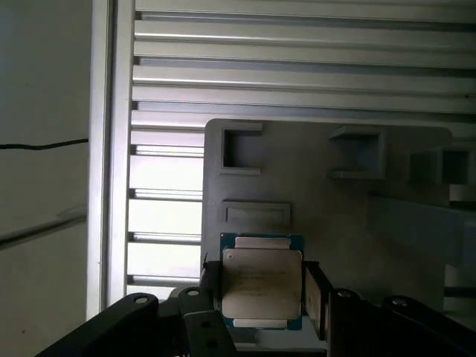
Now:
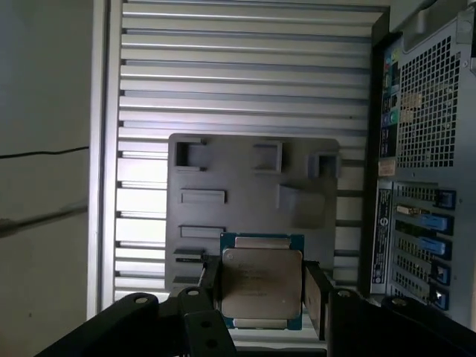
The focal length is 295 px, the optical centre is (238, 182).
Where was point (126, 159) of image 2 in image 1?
[143, 157]
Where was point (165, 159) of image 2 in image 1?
[200, 157]
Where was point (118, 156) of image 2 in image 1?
[131, 153]
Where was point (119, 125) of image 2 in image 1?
[132, 109]
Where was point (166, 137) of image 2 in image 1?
[202, 126]
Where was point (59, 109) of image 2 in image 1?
[56, 104]
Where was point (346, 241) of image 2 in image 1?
[461, 273]
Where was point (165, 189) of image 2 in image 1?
[199, 198]
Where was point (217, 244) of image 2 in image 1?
hidden
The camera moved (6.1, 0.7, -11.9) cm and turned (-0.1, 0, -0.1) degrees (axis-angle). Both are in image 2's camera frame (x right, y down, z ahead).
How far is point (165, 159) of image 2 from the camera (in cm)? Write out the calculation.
Same point in image 1: (200, 157)
Lens distortion: small
Corrected for the turn = (200, 157) rotated by (0.1, 0, 0.1) degrees = (200, 156)
Disparity in x = 200 - 165 = 35 px
Pixels from centre = 200 - 238 = -38 px
Depth = (focal length * move right - pixels from centre * move ahead) / disparity = (295 * 6.1 - (-38) * (-11.9)) / 35 = (1799.5 - 452.2) / 35 = 1347.3 / 35 = 38.5 cm
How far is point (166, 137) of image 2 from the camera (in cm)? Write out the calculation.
Same point in image 1: (202, 126)
Lens distortion: small
Corrected for the turn = (202, 126) rotated by (0.1, 0, 0.1) degrees = (202, 125)
Disparity in x = 202 - 166 = 36 px
Pixels from centre = 202 - 238 = -36 px
Depth = (focal length * move right - pixels from centre * move ahead) / disparity = (295 * 6.1 - (-36) * (-11.9)) / 36 = (1799.5 - 428.4) / 36 = 1371.1 / 36 = 38.1 cm
